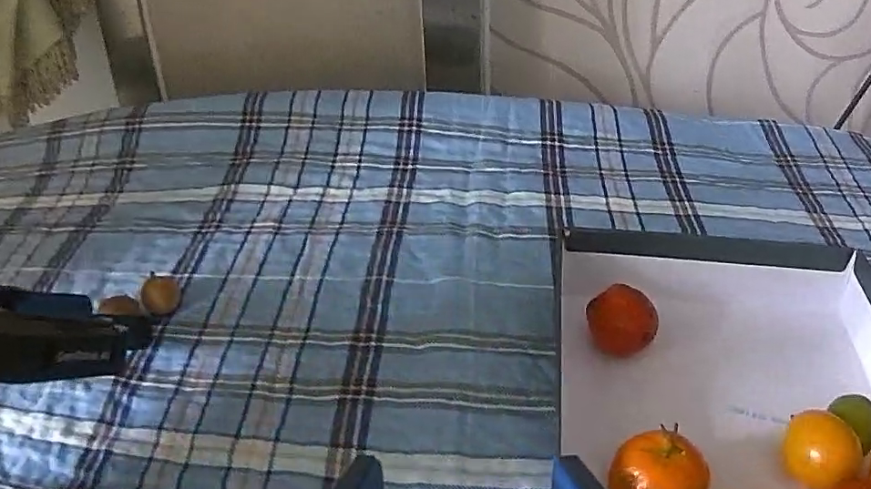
**Question:** If the arm slides the green fruit seen at x=857, y=410 to the left in the image, does that move it toward or away from the red fruit seen at x=619, y=316?
**Answer:** toward

**Question:** If someone viewed this photo upside down, would the red fruit seen at x=619, y=316 look lower than the green fruit seen at x=857, y=410 to them?
**Answer:** yes

